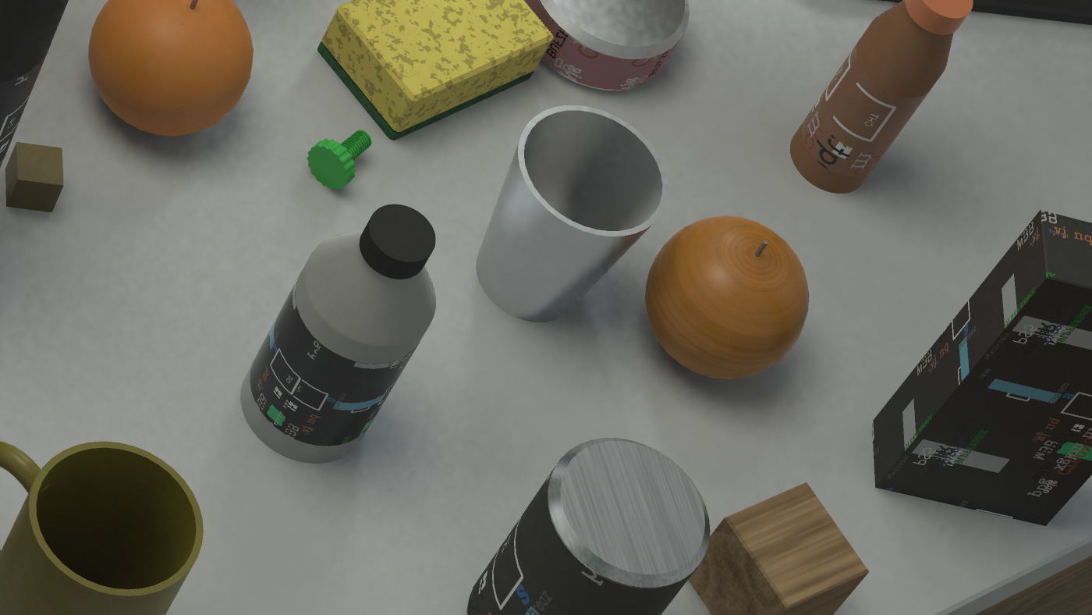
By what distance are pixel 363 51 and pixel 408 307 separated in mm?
225

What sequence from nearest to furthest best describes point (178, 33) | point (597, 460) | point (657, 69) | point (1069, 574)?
1. point (597, 460)
2. point (178, 33)
3. point (657, 69)
4. point (1069, 574)

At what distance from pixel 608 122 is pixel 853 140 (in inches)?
6.65

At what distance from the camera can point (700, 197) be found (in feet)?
5.851

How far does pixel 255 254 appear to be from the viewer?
166.1cm

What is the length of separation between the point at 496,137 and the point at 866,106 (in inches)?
7.22

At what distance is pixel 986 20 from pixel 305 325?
0.544 meters

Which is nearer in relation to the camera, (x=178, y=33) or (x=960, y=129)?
(x=178, y=33)

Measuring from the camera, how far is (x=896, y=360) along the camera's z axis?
1769 mm

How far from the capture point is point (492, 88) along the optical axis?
1762 millimetres

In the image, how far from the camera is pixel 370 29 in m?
1.719

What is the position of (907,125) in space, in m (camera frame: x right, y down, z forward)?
(0.189, -0.095, 1.865)

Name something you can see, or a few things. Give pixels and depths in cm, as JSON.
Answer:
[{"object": "bottle", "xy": [342, 338], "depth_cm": 153.1}, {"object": "block", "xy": [778, 560], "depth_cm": 160.4}]

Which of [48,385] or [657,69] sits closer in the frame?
[48,385]

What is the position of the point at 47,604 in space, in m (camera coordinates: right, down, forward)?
(-0.197, 0.117, 1.413)

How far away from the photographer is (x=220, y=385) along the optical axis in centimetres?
161.1

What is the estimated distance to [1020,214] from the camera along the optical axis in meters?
1.858

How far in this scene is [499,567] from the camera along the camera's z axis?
1.552 m
